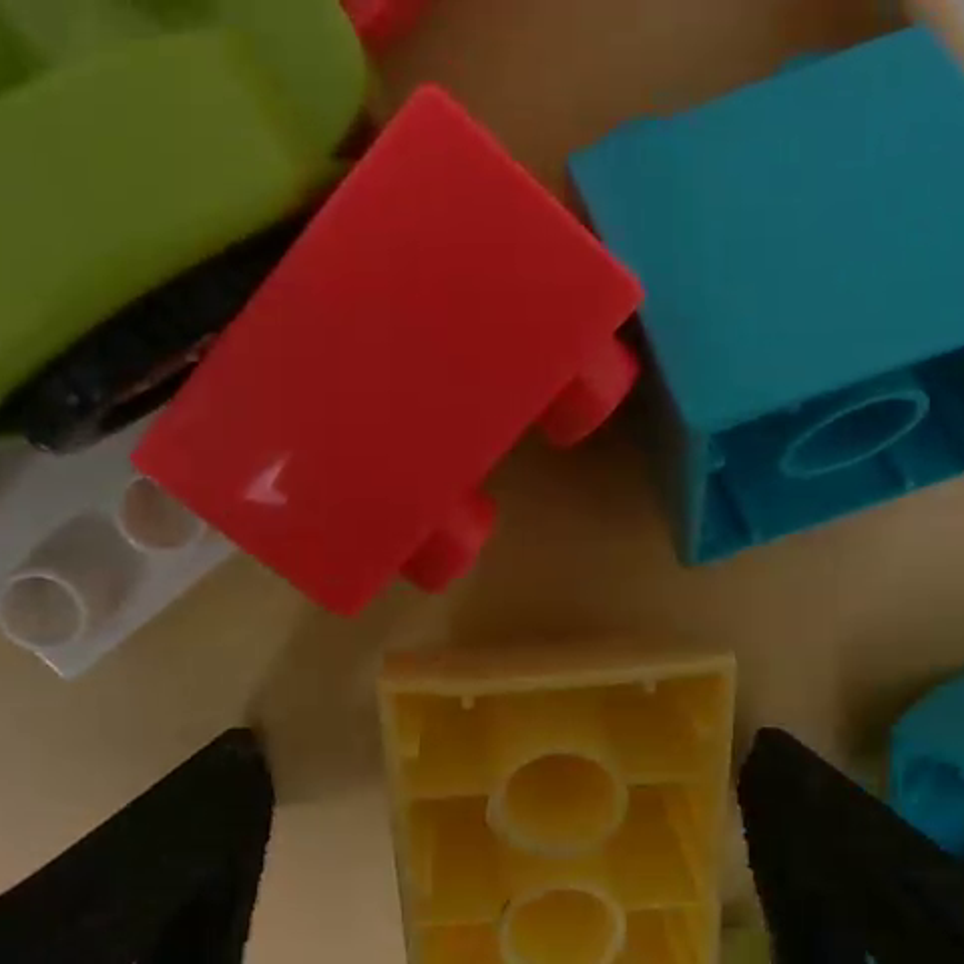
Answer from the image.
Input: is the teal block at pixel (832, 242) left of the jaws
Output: No.
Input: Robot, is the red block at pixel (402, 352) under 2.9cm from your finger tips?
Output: No.
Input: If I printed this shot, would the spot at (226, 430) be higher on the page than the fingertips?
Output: Yes.
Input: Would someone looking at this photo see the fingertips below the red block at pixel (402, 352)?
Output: Yes.
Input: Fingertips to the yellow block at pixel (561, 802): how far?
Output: 0.7in.
